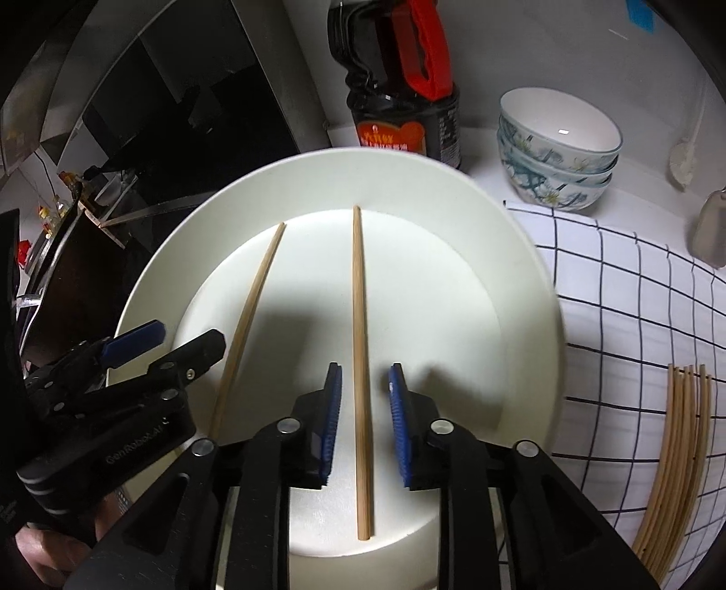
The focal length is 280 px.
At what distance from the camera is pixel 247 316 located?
199 mm

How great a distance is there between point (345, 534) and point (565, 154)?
0.932 ft

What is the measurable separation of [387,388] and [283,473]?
101mm

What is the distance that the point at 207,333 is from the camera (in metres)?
0.135

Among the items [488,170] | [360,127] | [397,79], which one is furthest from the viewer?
[488,170]

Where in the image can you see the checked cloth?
[635,295]

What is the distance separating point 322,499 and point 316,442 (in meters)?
0.091

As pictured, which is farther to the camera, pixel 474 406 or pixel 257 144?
pixel 257 144

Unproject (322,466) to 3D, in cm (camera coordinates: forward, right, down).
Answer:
(6.8, -1.2, 4.3)

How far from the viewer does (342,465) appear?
14.0cm

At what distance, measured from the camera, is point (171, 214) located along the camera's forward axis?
39.9 centimetres

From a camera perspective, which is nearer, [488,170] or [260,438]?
[260,438]

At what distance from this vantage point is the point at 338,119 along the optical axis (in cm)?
29.9

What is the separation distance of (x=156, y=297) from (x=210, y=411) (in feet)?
0.365

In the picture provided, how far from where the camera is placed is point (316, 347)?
17.8cm

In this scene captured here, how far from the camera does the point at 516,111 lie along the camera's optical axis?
16.3 centimetres

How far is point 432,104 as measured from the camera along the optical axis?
0.169 m

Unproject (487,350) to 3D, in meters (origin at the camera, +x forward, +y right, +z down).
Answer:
(0.152, 0.072, 0.024)
